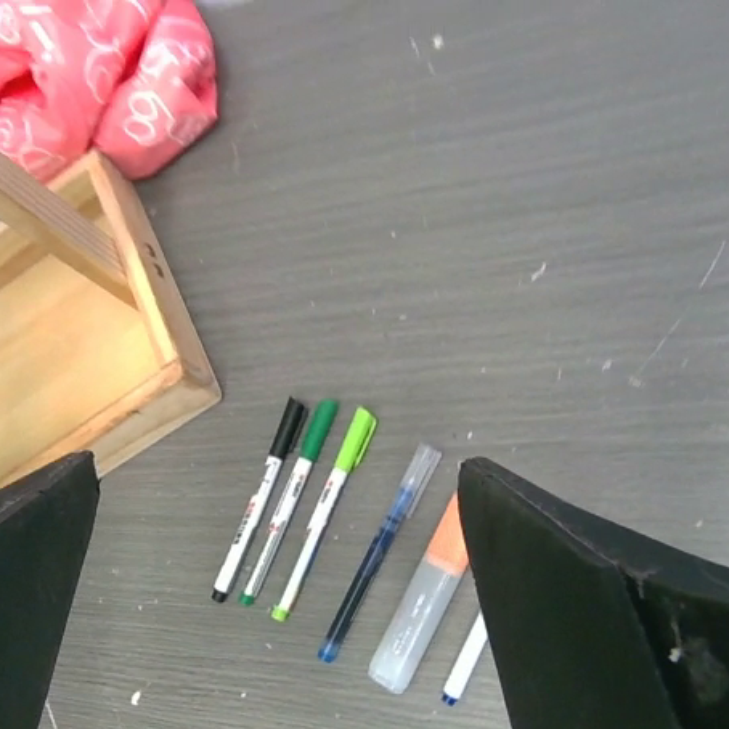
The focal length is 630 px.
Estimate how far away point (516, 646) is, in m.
0.112
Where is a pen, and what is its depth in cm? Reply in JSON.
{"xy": [426, 458], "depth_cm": 37.8}
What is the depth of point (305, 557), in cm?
38.9
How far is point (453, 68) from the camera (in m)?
0.461
